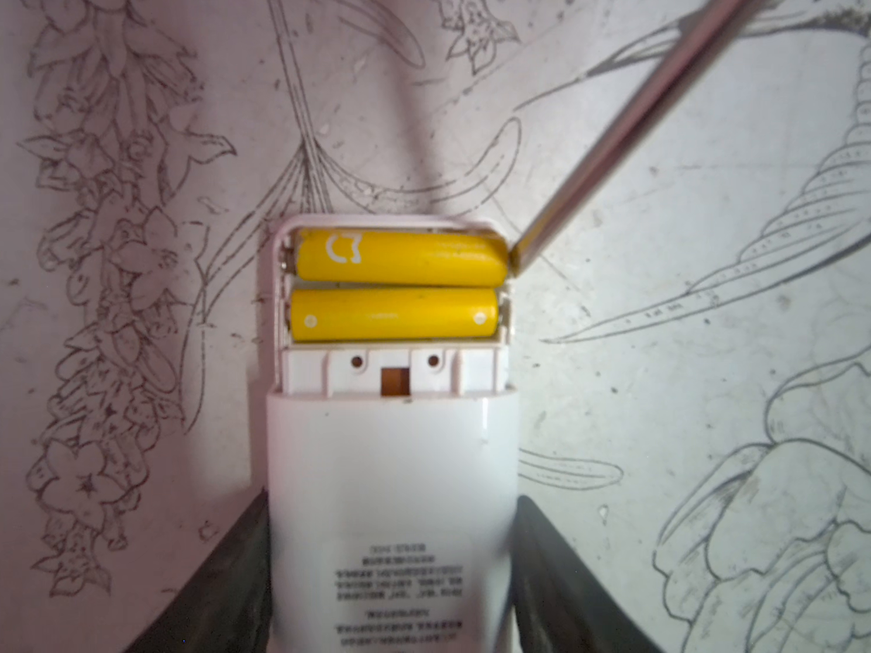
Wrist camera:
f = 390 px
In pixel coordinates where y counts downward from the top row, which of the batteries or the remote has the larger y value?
The remote

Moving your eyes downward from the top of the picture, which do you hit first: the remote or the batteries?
The batteries

